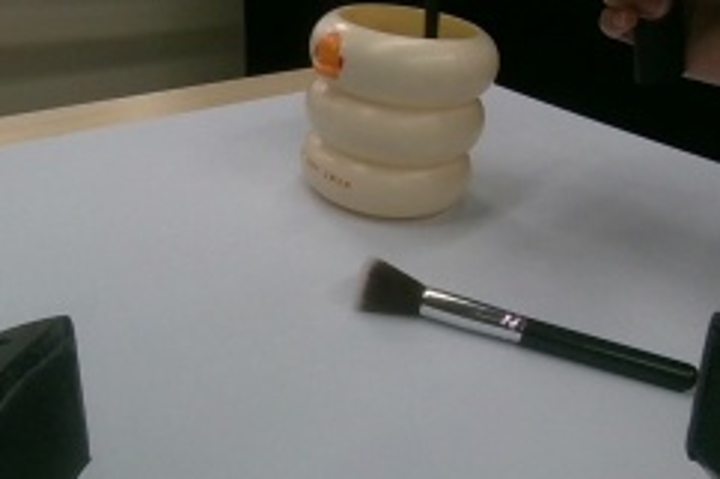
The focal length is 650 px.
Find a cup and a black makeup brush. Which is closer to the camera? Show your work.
Cup: at (397, 87), depth ≈ 31.9 cm
Black makeup brush: at (397, 296), depth ≈ 28.7 cm
Compare the depths: 28.7 < 31.9
Closer: black makeup brush
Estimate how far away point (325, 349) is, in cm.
26.8
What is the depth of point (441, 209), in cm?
37.0
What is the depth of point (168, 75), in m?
1.74
